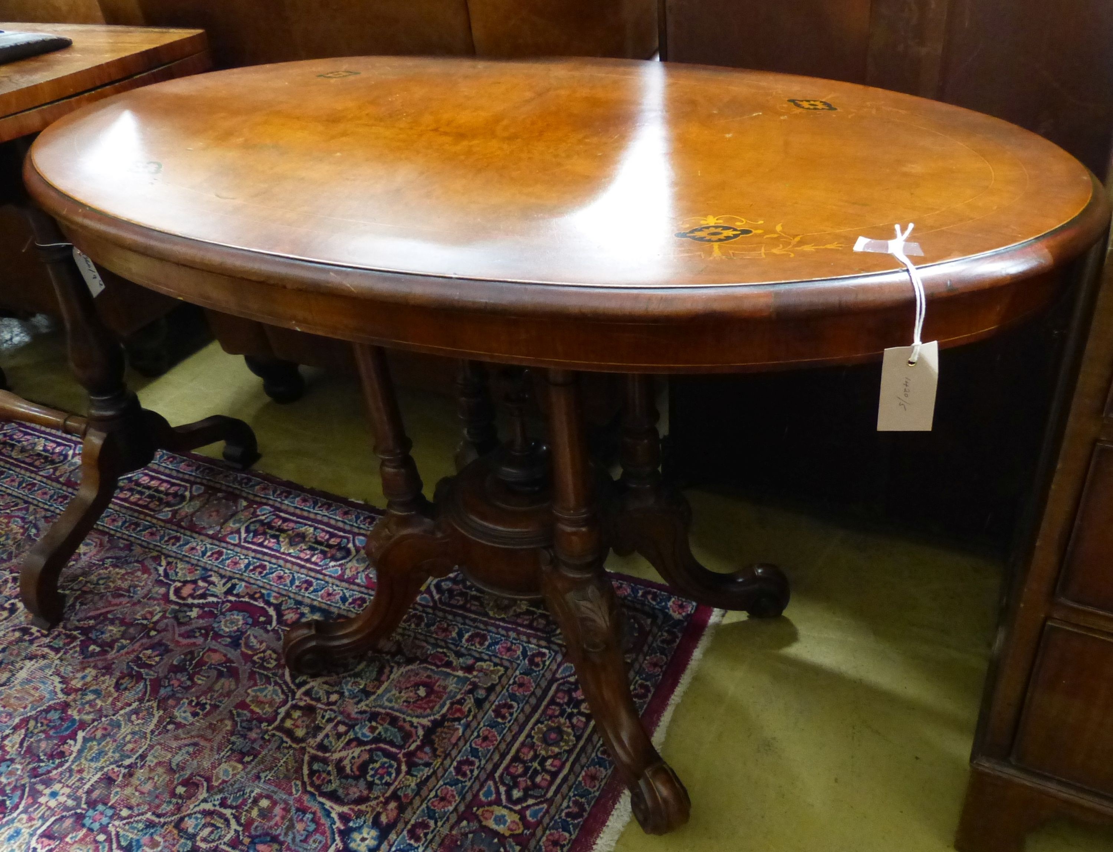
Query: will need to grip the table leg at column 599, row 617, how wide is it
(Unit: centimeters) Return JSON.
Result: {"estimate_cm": 6.9}
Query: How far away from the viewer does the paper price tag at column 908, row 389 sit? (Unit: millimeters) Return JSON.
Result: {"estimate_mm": 1086}
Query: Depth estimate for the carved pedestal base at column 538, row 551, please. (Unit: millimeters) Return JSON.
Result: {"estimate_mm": 1605}
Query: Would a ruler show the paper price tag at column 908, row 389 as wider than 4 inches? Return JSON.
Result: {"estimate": false}
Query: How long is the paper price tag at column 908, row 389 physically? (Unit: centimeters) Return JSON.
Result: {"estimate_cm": 7.9}
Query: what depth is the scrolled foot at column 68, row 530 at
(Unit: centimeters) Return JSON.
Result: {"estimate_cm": 189.9}
